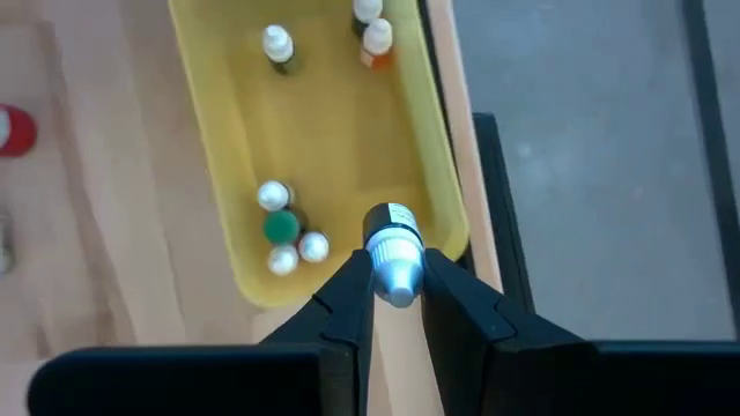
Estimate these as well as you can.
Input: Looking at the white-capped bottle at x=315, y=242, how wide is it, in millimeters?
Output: 18 millimeters
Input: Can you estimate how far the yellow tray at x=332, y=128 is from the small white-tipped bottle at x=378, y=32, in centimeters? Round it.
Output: 7 centimeters
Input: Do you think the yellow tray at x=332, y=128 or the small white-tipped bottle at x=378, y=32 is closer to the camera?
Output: The small white-tipped bottle
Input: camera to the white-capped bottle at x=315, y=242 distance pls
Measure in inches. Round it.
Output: 9 inches
